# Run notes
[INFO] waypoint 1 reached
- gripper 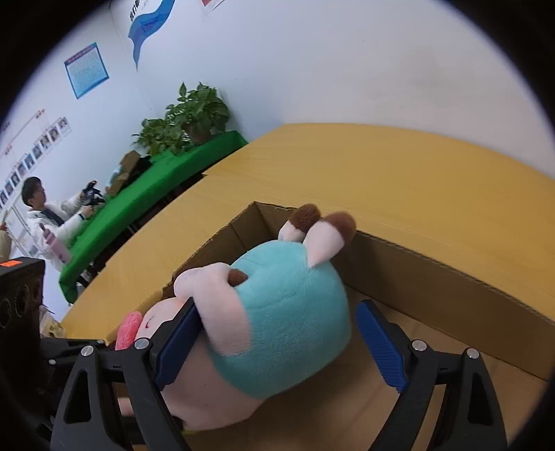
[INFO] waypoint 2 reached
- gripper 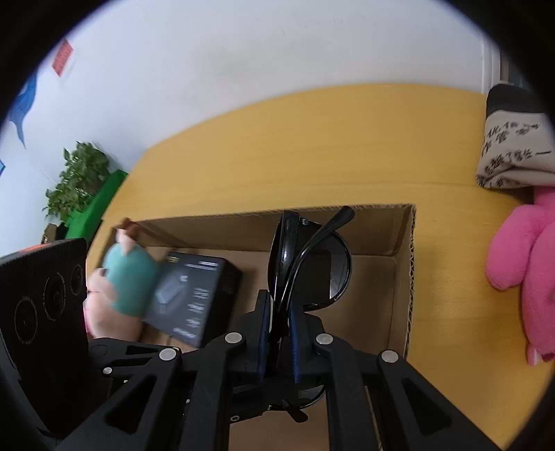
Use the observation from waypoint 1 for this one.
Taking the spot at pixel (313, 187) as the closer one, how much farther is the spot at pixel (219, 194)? 10.2 cm
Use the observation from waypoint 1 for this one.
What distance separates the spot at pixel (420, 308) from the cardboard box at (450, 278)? 4.8 cm
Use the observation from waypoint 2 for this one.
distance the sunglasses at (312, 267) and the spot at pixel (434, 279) 15.2 cm
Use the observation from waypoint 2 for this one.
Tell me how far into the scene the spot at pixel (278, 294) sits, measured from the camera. 11.4 cm
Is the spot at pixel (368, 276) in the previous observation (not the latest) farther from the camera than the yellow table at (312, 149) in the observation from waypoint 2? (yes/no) no
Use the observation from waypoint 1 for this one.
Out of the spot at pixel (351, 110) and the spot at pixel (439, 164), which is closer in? the spot at pixel (439, 164)
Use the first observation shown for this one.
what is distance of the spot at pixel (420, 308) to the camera 13.9 cm
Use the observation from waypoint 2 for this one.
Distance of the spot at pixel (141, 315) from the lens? 24.3 cm
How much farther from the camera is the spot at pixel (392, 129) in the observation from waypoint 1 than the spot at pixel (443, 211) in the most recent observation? 26.0 cm
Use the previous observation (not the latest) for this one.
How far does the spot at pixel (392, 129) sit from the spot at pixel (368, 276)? 50.6 cm
